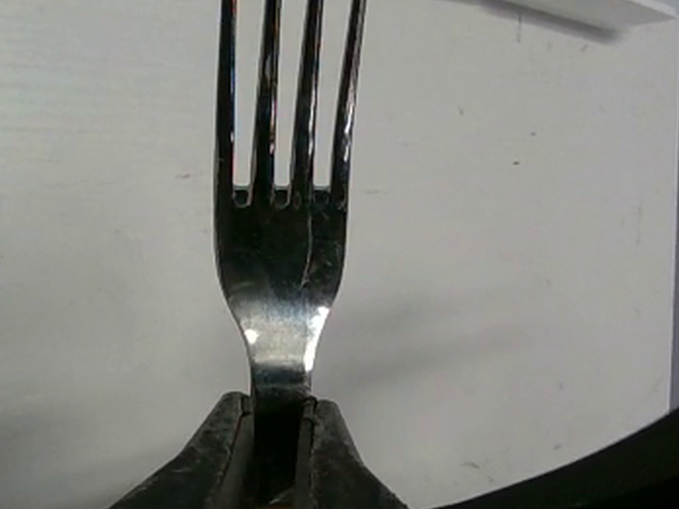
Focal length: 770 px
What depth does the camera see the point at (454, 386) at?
38.9 centimetres
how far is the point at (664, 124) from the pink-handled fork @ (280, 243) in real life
45.7 centimetres
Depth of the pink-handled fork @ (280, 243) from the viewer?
13.8 centimetres
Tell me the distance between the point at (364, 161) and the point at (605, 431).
27.9 centimetres
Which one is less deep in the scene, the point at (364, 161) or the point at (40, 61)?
The point at (40, 61)
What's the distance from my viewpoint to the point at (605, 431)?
50.1 centimetres
